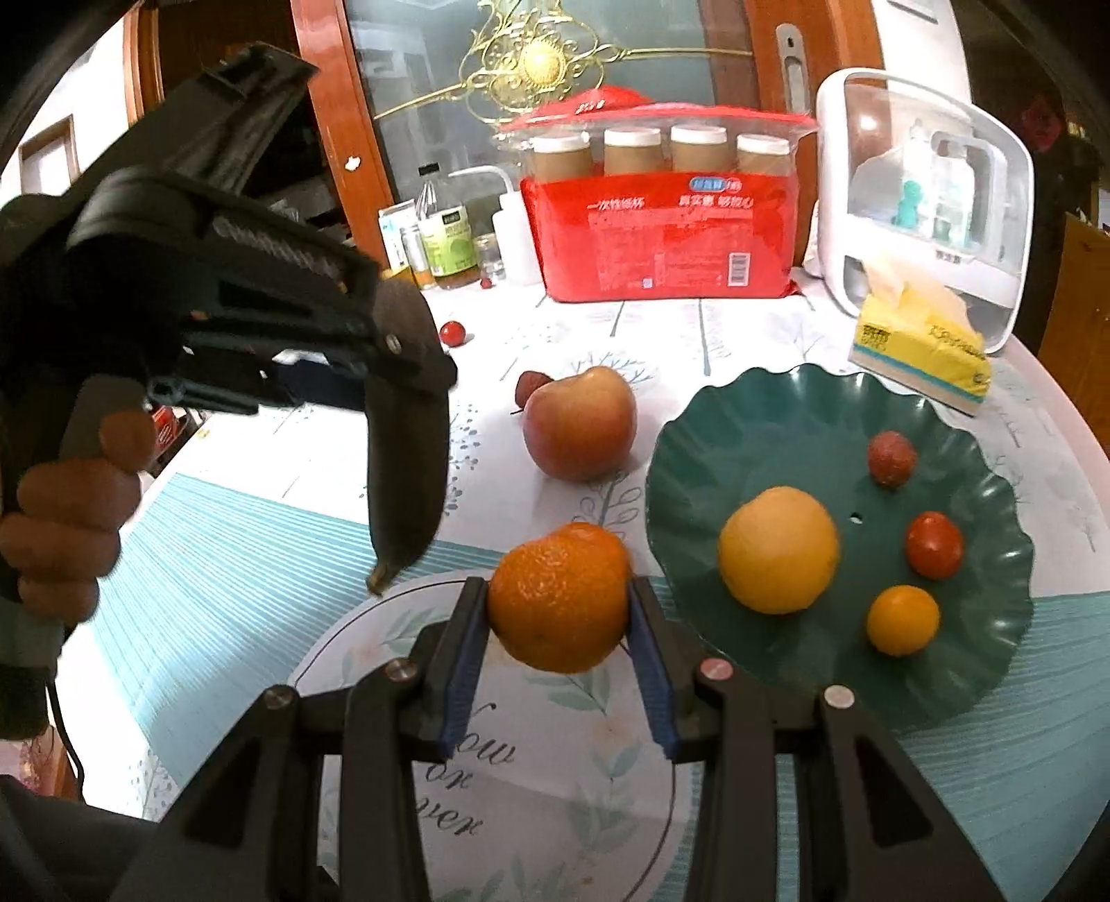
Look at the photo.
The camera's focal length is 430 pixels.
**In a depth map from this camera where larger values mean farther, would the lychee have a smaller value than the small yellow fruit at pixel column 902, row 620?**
no

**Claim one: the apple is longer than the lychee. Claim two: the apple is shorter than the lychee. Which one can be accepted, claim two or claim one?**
claim one

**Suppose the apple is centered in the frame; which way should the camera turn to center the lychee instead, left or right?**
right

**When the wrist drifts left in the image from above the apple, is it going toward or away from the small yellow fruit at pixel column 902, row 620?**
away from

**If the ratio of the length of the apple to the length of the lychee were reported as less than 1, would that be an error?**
yes

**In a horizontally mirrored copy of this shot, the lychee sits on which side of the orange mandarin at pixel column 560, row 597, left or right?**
left

